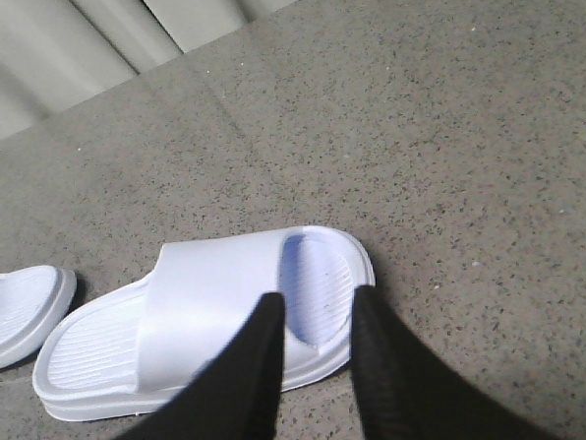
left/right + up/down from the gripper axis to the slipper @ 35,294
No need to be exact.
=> left 22 cm, down 14 cm
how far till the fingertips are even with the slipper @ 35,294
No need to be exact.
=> about 24 cm
